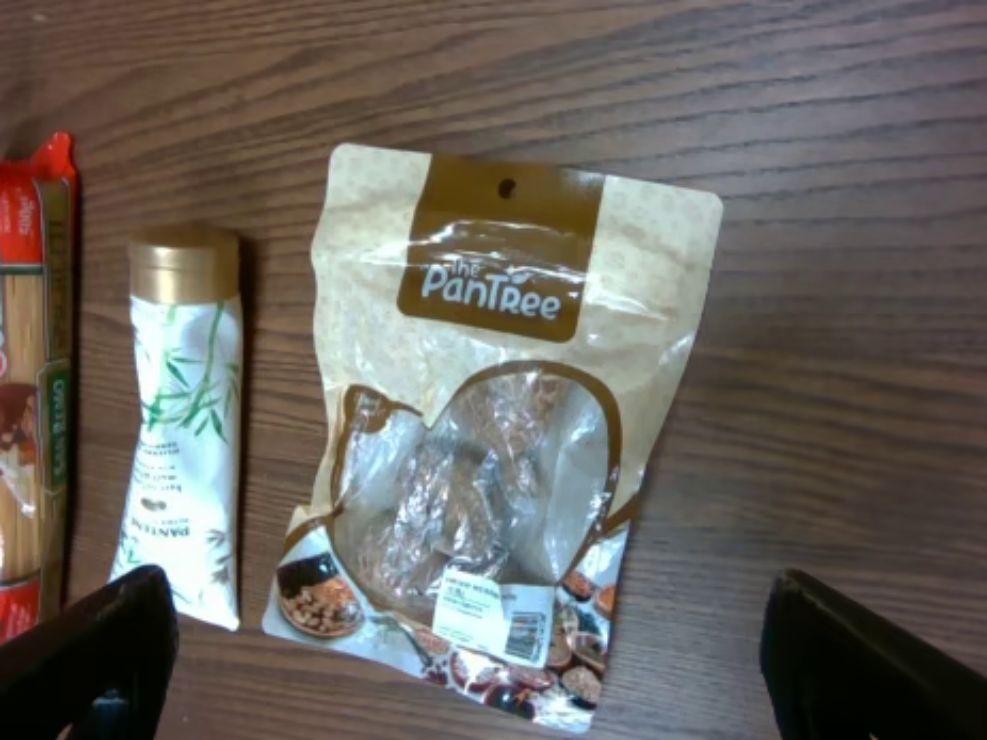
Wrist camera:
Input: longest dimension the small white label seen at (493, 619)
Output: 0.049 m
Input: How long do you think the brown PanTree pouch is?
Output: 0.225 m
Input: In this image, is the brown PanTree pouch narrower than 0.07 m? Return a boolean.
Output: False
